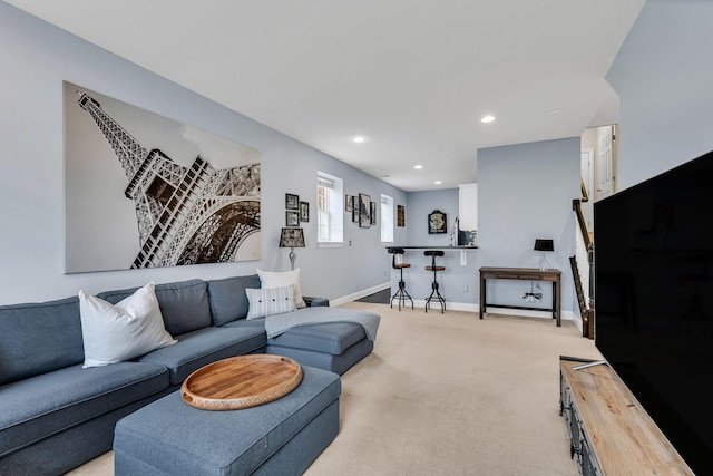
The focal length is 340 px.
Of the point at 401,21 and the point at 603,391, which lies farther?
the point at 401,21

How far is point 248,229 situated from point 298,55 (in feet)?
6.67

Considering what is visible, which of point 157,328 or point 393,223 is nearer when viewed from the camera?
point 157,328

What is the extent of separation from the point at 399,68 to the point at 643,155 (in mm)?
1896

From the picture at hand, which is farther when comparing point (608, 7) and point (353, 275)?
point (353, 275)

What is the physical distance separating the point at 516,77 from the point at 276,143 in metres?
2.91

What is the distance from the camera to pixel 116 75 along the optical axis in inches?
107

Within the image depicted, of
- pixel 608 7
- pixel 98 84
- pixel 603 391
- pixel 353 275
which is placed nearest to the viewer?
pixel 603 391

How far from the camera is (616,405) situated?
58.6 inches

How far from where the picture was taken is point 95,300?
2.17 metres

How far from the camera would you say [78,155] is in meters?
2.46

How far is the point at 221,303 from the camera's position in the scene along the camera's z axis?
10.5 ft

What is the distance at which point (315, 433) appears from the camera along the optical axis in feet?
5.94

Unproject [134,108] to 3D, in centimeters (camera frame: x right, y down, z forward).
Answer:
(-187, -109, 281)

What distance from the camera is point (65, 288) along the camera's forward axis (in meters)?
2.39

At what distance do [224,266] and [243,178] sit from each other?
1031 mm

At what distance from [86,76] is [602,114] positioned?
5.16 metres

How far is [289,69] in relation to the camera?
2.90 m

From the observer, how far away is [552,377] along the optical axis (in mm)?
2863

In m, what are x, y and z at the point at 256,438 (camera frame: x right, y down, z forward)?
(-0.42, 0.84, 1.41)

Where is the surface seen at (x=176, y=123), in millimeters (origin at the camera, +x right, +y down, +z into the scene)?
(-1701, -1085, 3168)

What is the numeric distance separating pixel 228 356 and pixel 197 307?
0.69m

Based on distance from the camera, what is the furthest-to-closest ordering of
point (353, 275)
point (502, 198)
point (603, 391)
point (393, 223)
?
1. point (393, 223)
2. point (353, 275)
3. point (502, 198)
4. point (603, 391)
